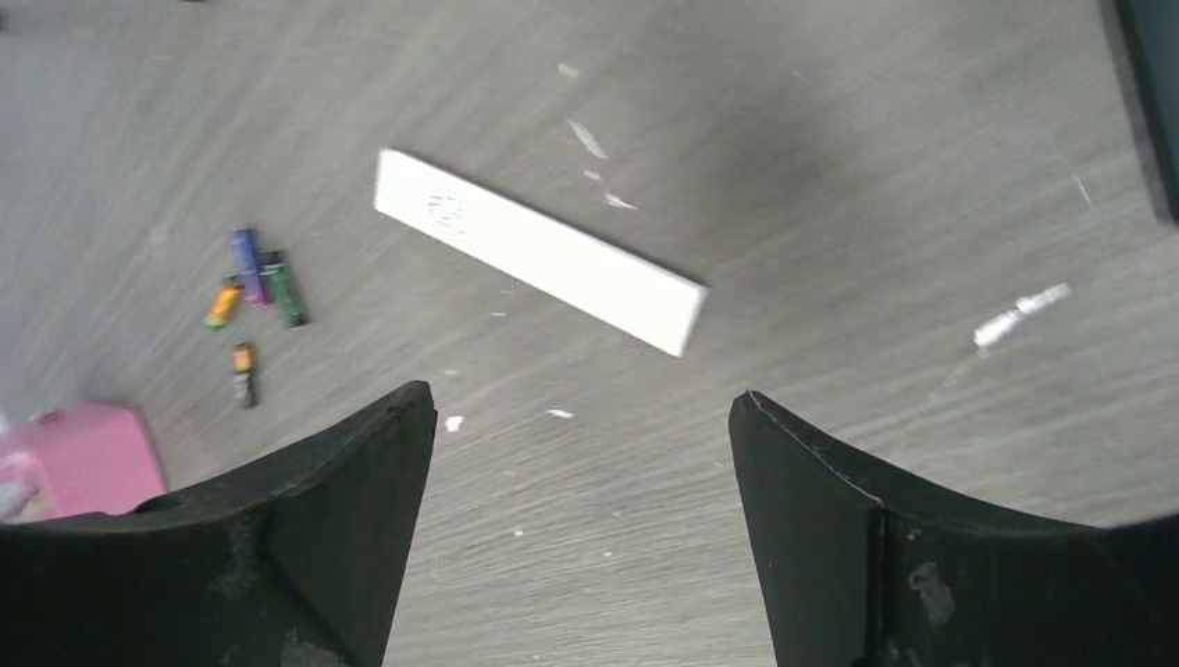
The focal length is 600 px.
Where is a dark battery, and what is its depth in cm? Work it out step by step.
Position in the image: (275, 271)
Endpoints: (265, 254), (301, 324)
Apparent span = sqrt((301 - 265)^2 + (324 - 254)^2) = 79 px
Real span ≈ 4.2 cm
Depth = focal length * real span / apparent span = 600 * 4.2 / 79 = 31.9 cm
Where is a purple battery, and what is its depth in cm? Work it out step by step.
Position in the image: (244, 242)
Endpoints: (241, 230), (258, 303)
Apparent span = sqrt((258 - 241)^2 + (303 - 230)^2) = 75 px
Real span ≈ 4.0 cm
Depth = focal length * real span / apparent span = 600 * 4.0 / 75 = 32.0 cm
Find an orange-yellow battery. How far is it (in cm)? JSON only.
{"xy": [231, 292], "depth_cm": 34.3}
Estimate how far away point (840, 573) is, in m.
0.08
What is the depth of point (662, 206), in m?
0.21
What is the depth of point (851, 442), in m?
0.21
